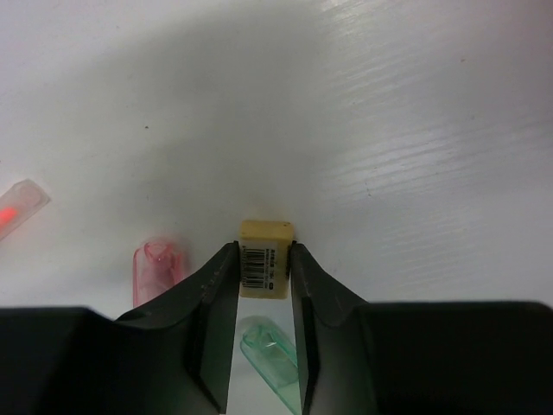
How far into the scene is the surface at (3, 129), counting from the camera? Reply in plain English.

13.2 centimetres from the camera.

camera to the surface at (422, 248) distance pls
Reply in plain English.

Maybe 15.2 centimetres.

the camera and the surface at (529, 292) more than 7.7 centimetres apart?

Yes

Find the distance between the surface at (59, 118) and the camera. Reply in plain English.

Approximately 13.0 centimetres.

